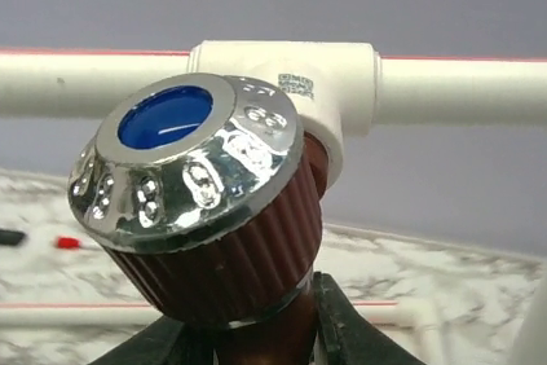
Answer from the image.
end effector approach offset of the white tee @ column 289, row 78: 5.1 centimeters.
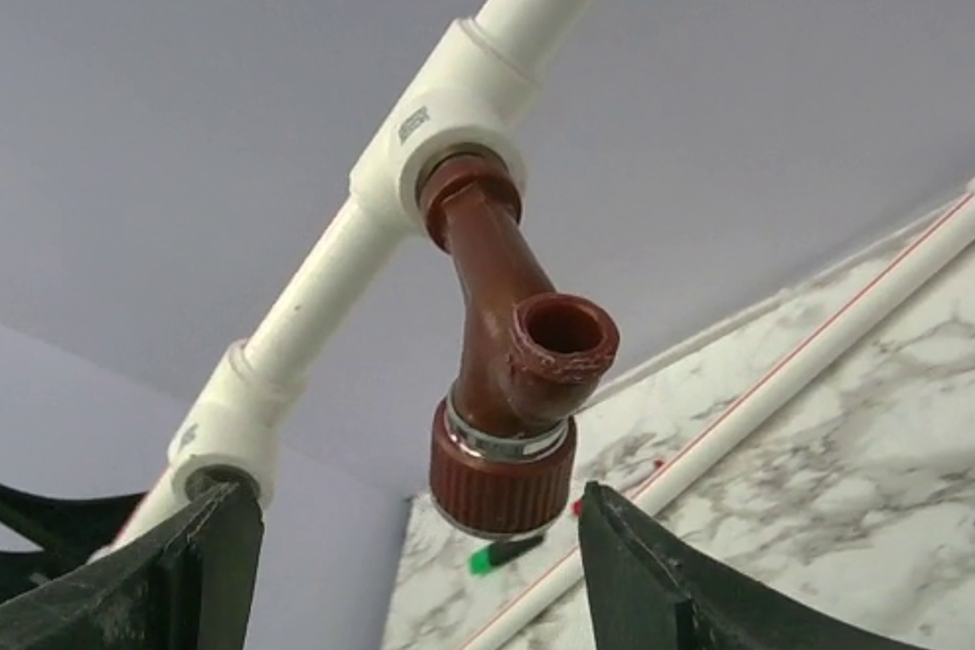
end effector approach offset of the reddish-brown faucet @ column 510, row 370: 1.7 centimeters.
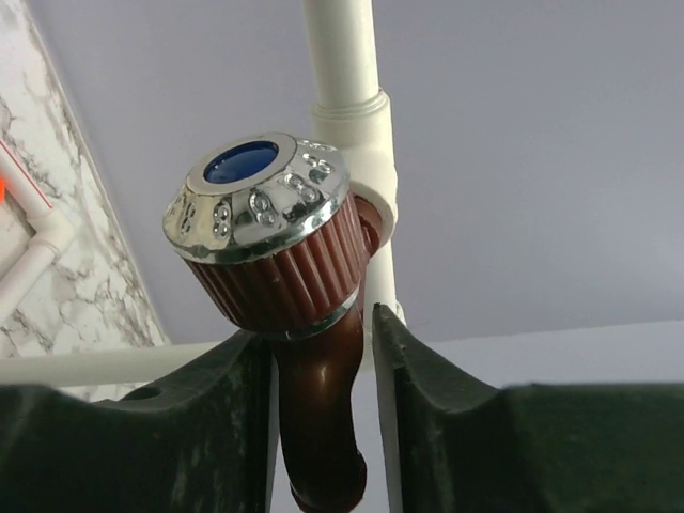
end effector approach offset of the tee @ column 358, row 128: 4.6 centimeters.
